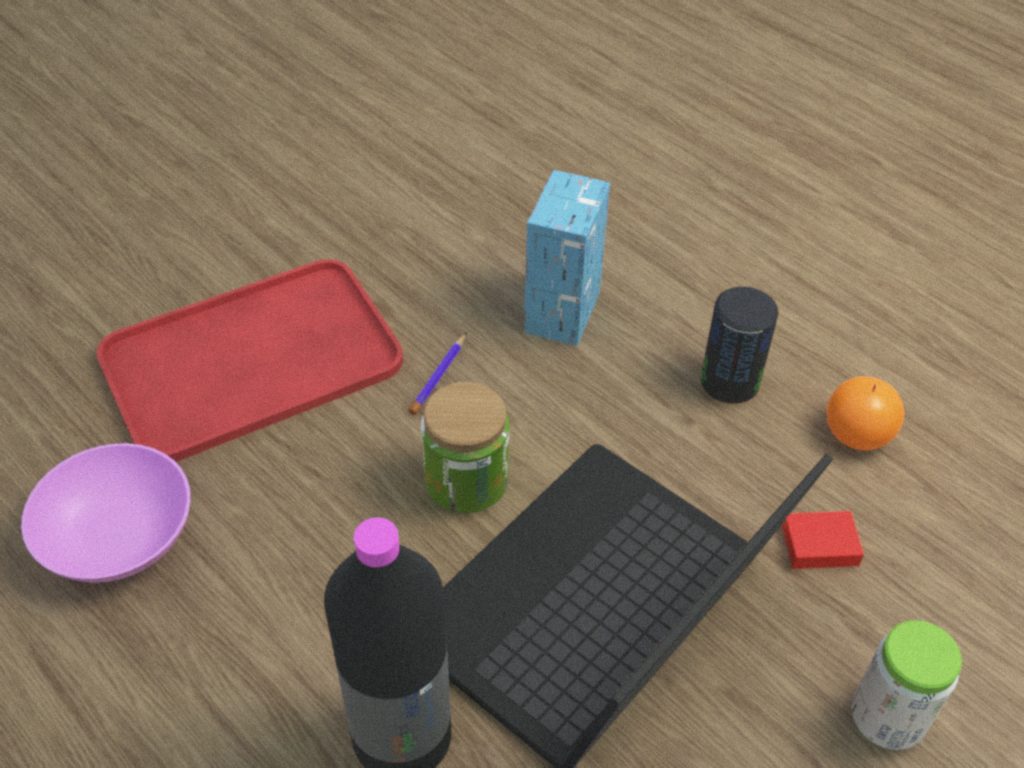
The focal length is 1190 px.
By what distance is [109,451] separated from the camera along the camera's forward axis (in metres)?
1.203

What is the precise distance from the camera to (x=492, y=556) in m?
1.162

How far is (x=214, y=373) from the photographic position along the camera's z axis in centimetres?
132.5

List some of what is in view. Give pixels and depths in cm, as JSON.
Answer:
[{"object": "tray", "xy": [247, 358], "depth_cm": 134.0}, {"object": "box", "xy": [822, 540], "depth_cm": 116.7}]

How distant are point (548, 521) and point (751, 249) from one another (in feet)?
1.608

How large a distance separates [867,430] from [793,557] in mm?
161

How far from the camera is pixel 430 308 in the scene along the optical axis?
1.400 meters

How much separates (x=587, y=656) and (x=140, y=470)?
19.25 inches

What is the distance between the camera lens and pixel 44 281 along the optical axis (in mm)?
1422

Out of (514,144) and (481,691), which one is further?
(514,144)

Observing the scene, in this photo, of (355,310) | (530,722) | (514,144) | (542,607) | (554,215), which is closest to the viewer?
(530,722)

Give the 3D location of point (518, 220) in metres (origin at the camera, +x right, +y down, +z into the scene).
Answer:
(0.008, -0.206, 1.504)

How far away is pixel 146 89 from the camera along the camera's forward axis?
1.677m

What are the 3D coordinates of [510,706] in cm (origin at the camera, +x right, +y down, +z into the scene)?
(-0.1, 28.6, 105.9)

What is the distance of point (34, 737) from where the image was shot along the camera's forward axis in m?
1.047

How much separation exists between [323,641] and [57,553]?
0.277 metres

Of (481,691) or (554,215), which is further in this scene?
(554,215)

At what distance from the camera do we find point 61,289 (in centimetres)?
141.3
